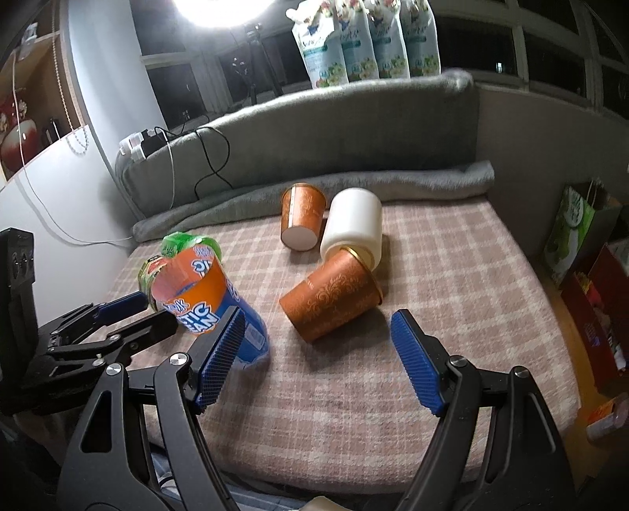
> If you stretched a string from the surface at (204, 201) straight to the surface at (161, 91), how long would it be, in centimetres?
About 69.8 centimetres.
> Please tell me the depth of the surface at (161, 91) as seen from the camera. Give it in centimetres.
About 68.6 centimetres.
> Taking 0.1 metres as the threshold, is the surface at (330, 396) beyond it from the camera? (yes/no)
Yes.
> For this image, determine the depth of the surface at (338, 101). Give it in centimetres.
About 33.7 centimetres.
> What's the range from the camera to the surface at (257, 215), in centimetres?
About 45.2 centimetres.
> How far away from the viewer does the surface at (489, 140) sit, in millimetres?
About 322 millimetres.
